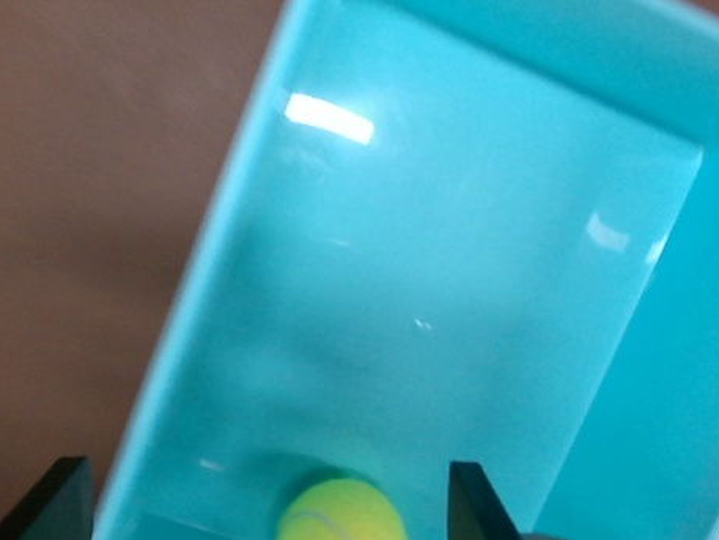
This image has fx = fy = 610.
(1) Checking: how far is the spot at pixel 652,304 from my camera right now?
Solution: ~34.0 centimeters
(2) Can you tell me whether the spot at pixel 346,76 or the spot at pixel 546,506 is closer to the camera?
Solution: the spot at pixel 346,76
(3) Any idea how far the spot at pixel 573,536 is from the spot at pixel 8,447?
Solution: ~29.9 centimeters
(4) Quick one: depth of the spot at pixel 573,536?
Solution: ~32.8 centimeters
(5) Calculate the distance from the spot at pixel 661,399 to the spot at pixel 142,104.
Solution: ~29.5 centimeters
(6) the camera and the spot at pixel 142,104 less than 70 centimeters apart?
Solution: yes
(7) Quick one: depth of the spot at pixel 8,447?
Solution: ~30.6 centimeters
